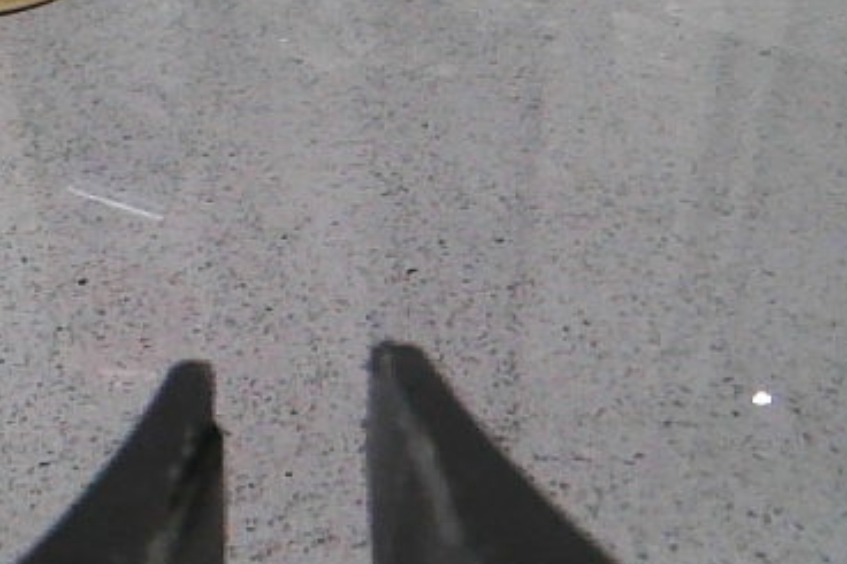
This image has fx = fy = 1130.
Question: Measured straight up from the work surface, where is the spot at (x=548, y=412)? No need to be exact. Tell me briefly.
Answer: Measured up from the work surface, the spot at (x=548, y=412) is at 0 cm.

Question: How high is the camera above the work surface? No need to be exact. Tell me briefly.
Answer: The camera is 25 cm above the work surface.

